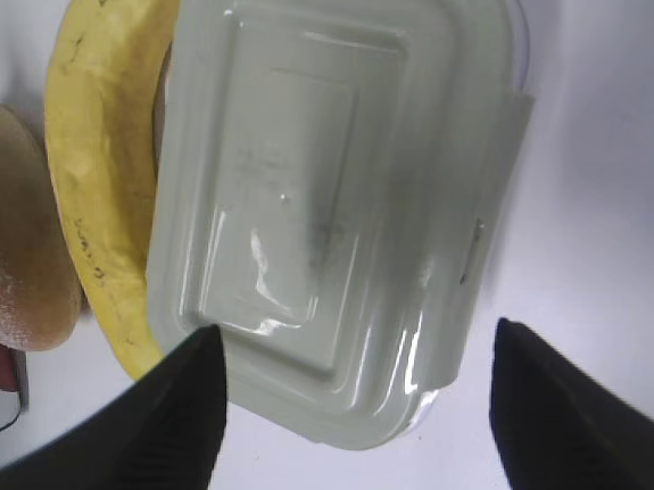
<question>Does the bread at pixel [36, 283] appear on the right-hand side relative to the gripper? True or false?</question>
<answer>False</answer>
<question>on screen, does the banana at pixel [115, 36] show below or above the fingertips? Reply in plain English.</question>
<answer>In the camera image, the banana at pixel [115, 36] is above the fingertips.</answer>
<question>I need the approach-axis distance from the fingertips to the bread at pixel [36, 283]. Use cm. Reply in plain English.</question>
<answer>Measured along the approach axis, the fingertips are short of the bread at pixel [36, 283] by 11.9cm.</answer>
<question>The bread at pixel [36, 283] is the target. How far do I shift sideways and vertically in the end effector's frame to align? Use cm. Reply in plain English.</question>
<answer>The in-plane displacement from the gripper axis to the bread at pixel [36, 283] amounts to 13.6cm left and 4.2cm down.</answer>
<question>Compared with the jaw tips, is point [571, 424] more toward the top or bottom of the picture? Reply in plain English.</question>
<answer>Point [571, 424] is nearer the bottom of the picture than the jaw tips.</answer>
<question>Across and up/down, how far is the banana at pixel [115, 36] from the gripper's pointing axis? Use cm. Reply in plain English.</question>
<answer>The sideways and vertical offset from the gripper's axis to the banana at pixel [115, 36] is 8.8cm left and 5.7cm up.</answer>
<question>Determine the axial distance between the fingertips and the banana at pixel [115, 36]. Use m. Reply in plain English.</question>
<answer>The gripper's remaining advance to be level with the banana at pixel [115, 36] is 0.127m.</answer>
